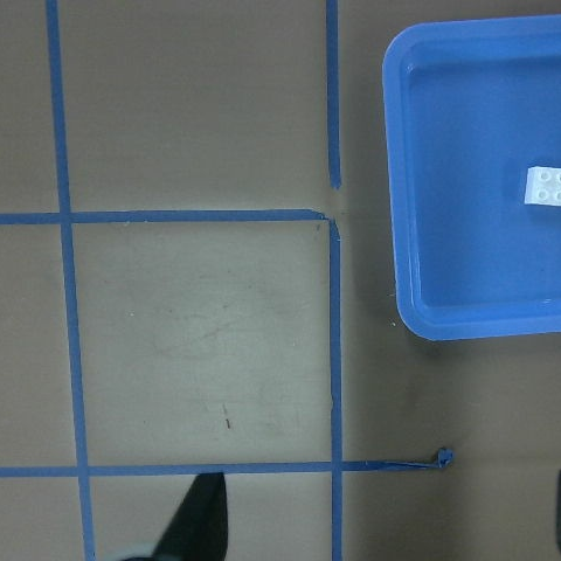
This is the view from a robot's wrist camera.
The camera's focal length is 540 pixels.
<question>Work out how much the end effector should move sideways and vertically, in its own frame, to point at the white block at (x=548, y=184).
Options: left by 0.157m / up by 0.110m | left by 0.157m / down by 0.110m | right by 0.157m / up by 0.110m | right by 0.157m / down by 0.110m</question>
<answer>right by 0.157m / up by 0.110m</answer>
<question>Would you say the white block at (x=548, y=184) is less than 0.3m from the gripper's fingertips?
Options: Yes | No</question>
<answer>No</answer>
